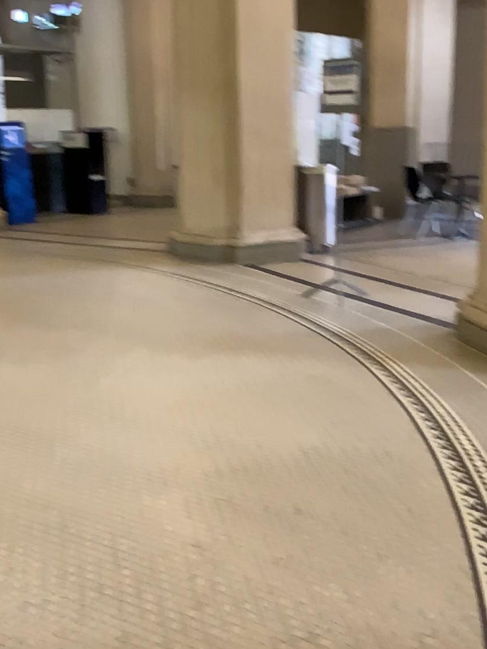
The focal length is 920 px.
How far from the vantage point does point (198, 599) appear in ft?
8.92

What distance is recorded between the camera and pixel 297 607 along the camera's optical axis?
2659 mm

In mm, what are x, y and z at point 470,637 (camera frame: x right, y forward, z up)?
(609, 2489, -843)

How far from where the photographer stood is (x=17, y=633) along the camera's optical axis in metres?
2.55

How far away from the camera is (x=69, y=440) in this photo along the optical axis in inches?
159

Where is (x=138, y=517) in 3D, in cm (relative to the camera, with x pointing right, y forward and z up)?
(-37, 327, -68)

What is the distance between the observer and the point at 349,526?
10.4 feet

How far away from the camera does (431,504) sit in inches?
131

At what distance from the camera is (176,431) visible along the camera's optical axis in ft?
13.5

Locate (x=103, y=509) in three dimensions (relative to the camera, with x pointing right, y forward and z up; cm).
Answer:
(-51, 334, -67)

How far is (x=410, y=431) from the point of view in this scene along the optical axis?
4.09 meters

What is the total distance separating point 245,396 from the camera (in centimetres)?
458
